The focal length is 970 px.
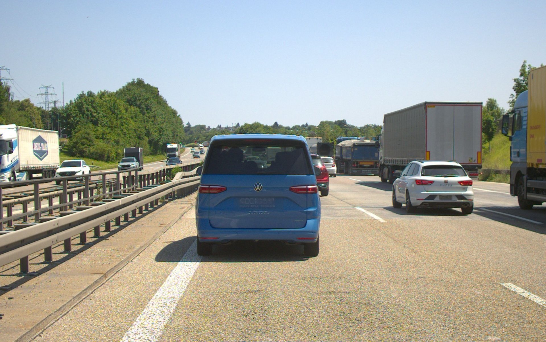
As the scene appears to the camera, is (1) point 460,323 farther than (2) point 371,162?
No

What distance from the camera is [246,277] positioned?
12.5 m

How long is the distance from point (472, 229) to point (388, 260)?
21.5 ft

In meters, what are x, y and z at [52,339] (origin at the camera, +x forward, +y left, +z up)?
(8.25, 1.85, -1.44)

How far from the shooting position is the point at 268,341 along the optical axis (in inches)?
319

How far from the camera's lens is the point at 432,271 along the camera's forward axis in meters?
13.2

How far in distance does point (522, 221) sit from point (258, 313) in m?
15.1

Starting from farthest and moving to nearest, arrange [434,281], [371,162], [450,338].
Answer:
1. [371,162]
2. [434,281]
3. [450,338]

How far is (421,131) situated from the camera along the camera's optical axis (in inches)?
1852

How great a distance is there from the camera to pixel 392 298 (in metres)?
10.7

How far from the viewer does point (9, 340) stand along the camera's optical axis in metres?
7.71

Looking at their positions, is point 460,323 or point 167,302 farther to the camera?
point 167,302

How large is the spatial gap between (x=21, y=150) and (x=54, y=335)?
55736mm

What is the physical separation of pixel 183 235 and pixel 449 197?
851cm

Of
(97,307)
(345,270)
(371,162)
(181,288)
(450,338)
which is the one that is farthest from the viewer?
(371,162)

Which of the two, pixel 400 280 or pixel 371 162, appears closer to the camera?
pixel 400 280

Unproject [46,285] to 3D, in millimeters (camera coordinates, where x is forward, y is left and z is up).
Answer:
(10812, 2497, -1301)

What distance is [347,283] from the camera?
465 inches

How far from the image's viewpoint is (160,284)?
11.6m

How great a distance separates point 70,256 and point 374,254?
187 inches

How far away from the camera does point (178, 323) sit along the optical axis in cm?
896

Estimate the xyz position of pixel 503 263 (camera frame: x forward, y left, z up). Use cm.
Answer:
(1430, -341, -140)

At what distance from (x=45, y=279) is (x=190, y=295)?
1883mm
